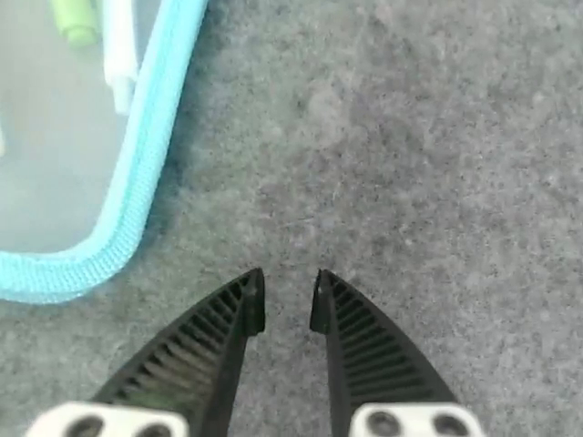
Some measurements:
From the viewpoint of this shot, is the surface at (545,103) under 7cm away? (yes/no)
No
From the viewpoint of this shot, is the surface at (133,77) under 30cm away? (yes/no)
Yes
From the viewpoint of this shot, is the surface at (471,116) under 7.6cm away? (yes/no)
No
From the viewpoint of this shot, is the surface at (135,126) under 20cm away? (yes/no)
Yes
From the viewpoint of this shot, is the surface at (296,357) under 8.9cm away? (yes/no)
No
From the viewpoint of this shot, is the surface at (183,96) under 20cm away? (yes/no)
Yes
